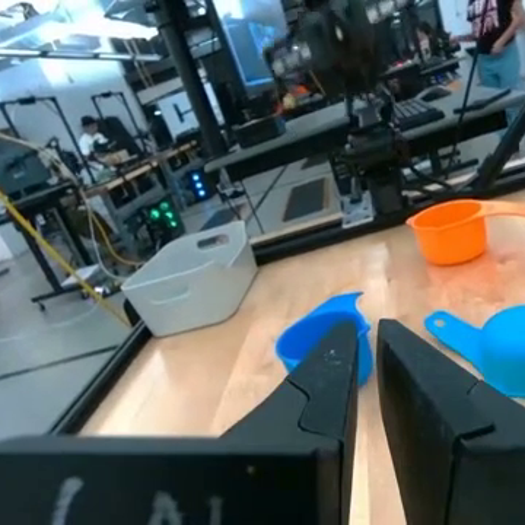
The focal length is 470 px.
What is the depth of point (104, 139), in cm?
451.4
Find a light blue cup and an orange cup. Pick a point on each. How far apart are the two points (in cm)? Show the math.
Light blue cup: pixel (522, 350), depth ≈ 31.7 cm
Orange cup: pixel (445, 228), depth ≈ 53.0 cm
Difference across the image ≈ 10.0 cm
Depth difference = 53.0 - 31.7 = 21.3 cm
Straight-line distance = sqrt(difference across the image^2 + depth difference^2) = sqrt(10.0^2 + 21.3^2) = 23.5 cm
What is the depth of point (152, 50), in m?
4.936
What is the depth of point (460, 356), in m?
0.391
